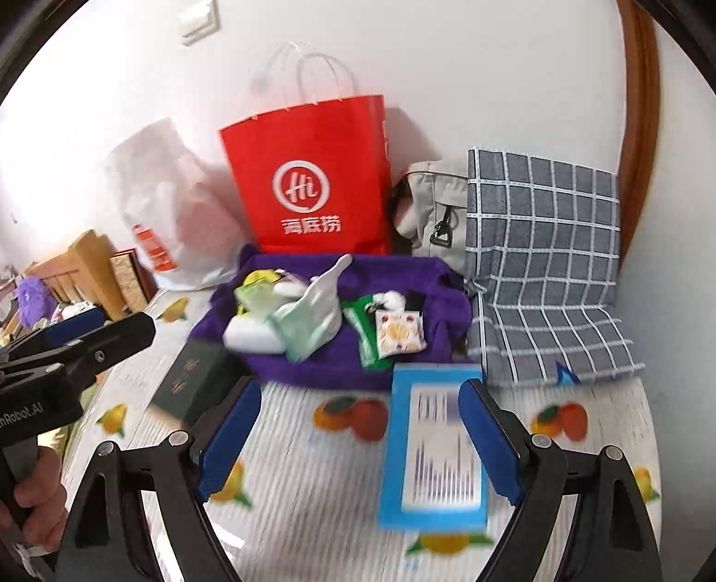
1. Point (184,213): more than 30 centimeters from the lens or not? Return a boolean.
true
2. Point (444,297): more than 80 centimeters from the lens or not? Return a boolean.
false
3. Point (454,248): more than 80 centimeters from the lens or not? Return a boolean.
false
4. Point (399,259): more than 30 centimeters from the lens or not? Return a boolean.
true
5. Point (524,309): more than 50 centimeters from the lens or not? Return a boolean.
false
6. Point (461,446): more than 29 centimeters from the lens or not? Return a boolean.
false
